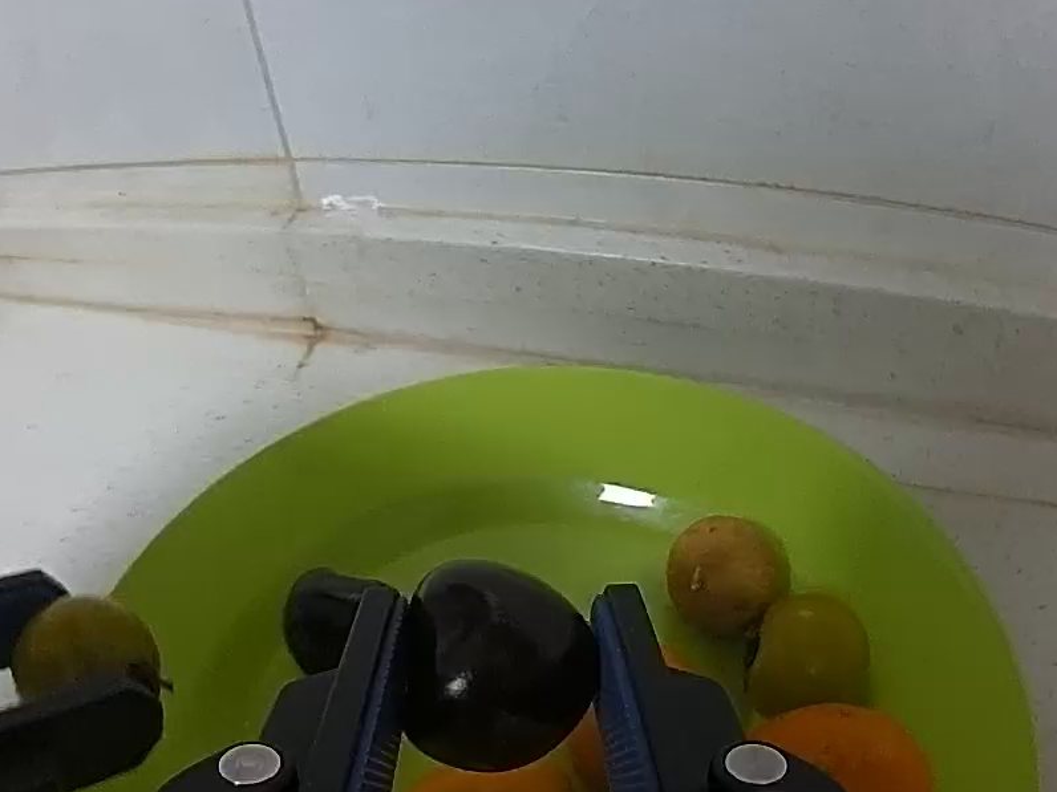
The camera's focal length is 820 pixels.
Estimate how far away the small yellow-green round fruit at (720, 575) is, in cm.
17.8
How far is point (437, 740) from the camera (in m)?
0.10
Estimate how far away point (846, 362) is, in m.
0.23
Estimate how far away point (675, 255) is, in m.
0.23
